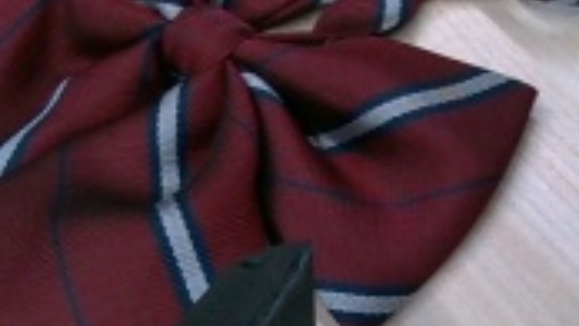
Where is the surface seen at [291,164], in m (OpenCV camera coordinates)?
(0.001, 0.001, 0.140)

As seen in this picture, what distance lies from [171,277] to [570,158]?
7.9 cm

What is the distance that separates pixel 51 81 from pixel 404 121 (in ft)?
0.244

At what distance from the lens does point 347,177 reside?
14.0cm

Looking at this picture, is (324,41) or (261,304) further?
(324,41)

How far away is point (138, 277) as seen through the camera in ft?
0.445

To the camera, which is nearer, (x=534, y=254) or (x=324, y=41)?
(x=534, y=254)

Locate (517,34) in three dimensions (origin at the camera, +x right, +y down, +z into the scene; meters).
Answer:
(0.049, -0.028, 0.154)

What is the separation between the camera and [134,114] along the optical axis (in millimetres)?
151

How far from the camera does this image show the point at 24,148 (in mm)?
152

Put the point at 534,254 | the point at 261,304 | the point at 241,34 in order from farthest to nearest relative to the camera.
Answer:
the point at 241,34 > the point at 534,254 > the point at 261,304

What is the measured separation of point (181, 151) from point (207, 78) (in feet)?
0.051

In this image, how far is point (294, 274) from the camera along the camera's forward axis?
9.0cm

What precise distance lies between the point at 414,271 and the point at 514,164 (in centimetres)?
3.1

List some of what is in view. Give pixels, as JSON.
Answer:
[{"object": "maroon striped fabric bow tie", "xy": [164, 124]}]

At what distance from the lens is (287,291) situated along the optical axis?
86mm

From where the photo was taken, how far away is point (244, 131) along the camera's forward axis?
0.142 m

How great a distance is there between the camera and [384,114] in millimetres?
138
